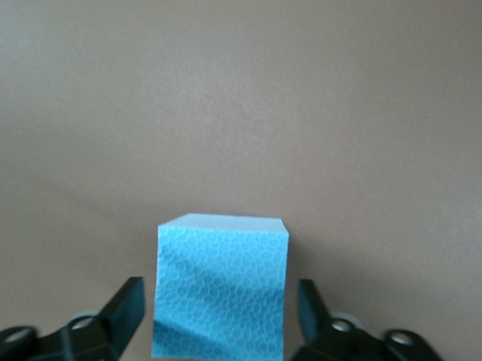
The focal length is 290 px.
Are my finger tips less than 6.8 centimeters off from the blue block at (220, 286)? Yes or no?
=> yes
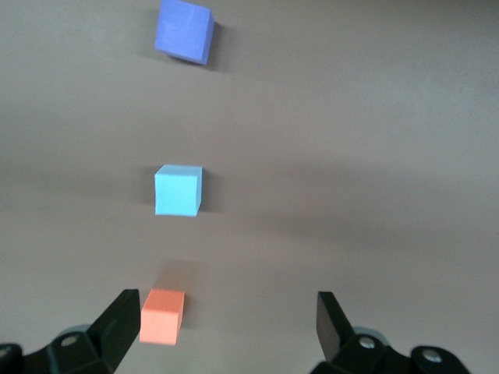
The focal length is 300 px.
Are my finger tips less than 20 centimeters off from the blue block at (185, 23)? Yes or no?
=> no
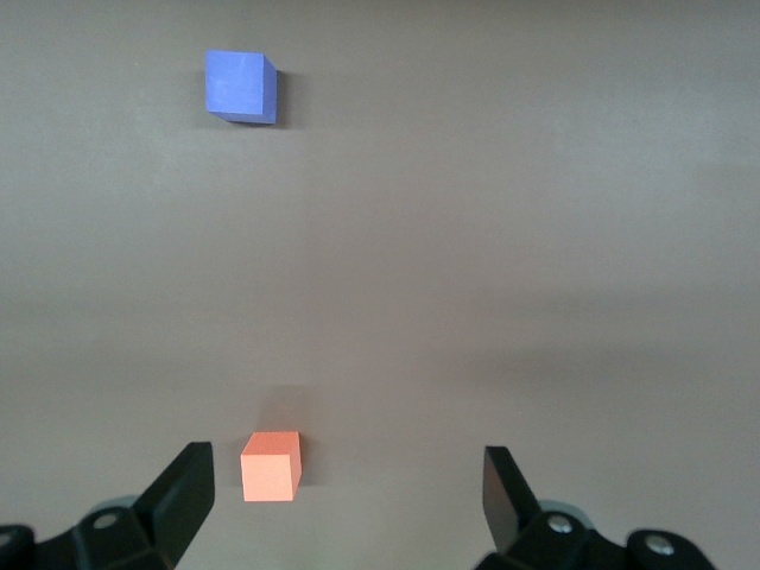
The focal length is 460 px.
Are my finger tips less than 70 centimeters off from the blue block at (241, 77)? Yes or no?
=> yes
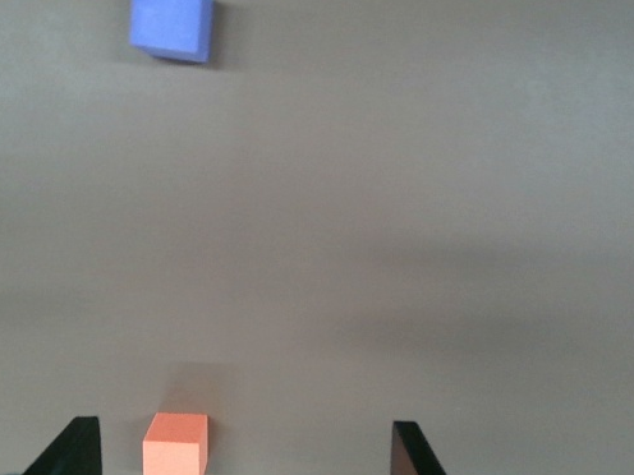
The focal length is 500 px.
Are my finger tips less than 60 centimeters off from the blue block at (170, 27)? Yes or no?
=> yes
